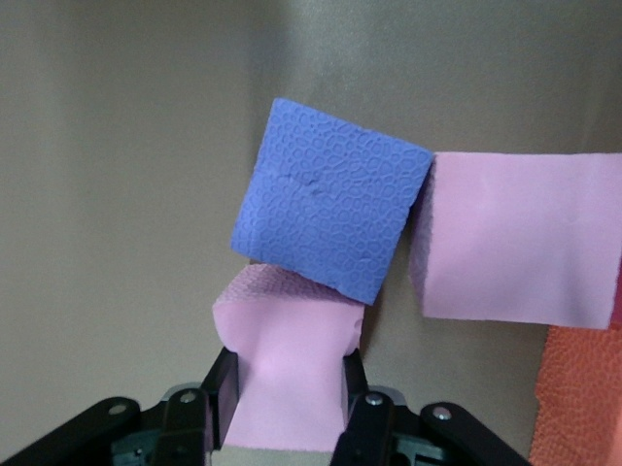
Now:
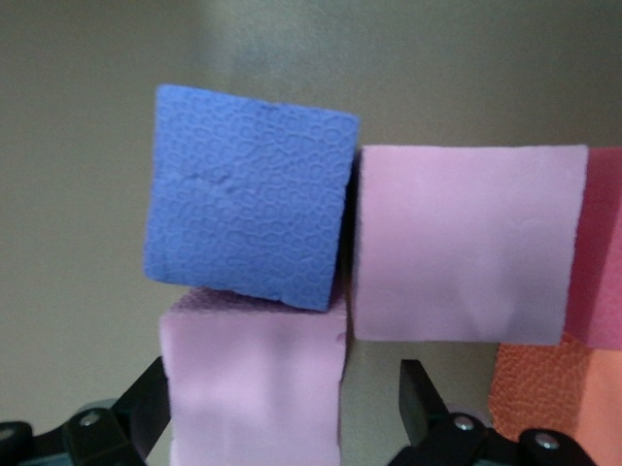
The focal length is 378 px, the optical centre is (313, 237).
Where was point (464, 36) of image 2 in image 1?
[522, 51]
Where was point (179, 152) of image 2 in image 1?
[280, 156]
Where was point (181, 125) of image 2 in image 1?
[283, 134]
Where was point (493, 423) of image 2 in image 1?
[538, 409]
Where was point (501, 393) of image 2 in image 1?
[549, 380]
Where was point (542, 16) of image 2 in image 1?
[600, 32]
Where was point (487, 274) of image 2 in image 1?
[541, 263]
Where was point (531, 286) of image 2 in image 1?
[581, 276]
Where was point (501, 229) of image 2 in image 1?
[555, 225]
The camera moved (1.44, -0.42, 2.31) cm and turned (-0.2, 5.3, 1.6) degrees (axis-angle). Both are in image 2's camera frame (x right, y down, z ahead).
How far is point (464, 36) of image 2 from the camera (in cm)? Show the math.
In image 1: (522, 51)
Lens distortion: small
Corrected for the turn = (522, 51) rotated by (0.2, -5.3, -1.6) degrees = (474, 53)
Parallax in y = 53 − 36 = 17 px
Pixels from centre = 53 − 237 = -184 px
Depth = (focal length × move down − pixels from centre × move ahead) ÷ parallax = (378 × (-0.42) − (-184) × 2.31) ÷ 17 = (-158.76 − (-425.04)) ÷ 17 = 266.28 ÷ 17 = 15.7 cm
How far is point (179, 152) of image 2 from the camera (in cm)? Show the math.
In image 1: (280, 156)
Lens distortion: small
Corrected for the turn = (280, 156) rotated by (0.2, -5.3, -1.6) degrees = (242, 155)
Parallax in x = 242 − 179 = 63 px
Pixels from centre = 242 − 313 = -71 px
Depth = (focal length × move right − pixels from centre × move ahead) ÷ parallax = (378 × 1.44 − (-71) × 2.31) ÷ 63 = (544.32 − (-164.01)) ÷ 63 = 708.33 ÷ 63 = 11.2 cm
